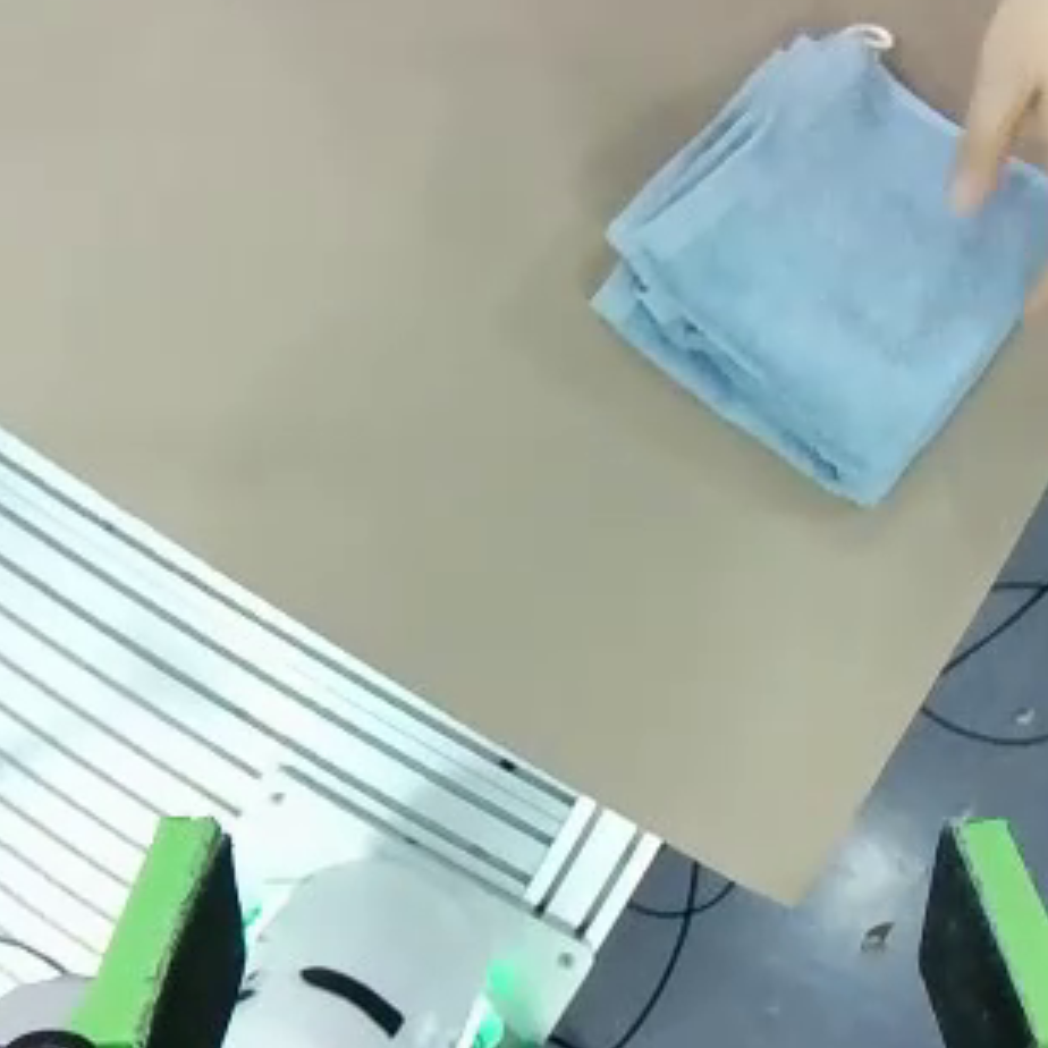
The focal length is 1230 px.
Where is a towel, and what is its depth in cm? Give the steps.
Pixel: (804, 277)
Opposite edges: (697, 140), (983, 371)
Span in the image = sqrt((983 - 697)^2 + (371 - 140)^2) = 368 px
Real span ≈ 17.9 cm
Depth = focal length * real span / span in the image = 1230 * 17.9 / 368 = 59.8 cm
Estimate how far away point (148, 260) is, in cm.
63.3
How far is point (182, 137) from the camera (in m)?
0.634
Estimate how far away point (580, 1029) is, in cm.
151.9
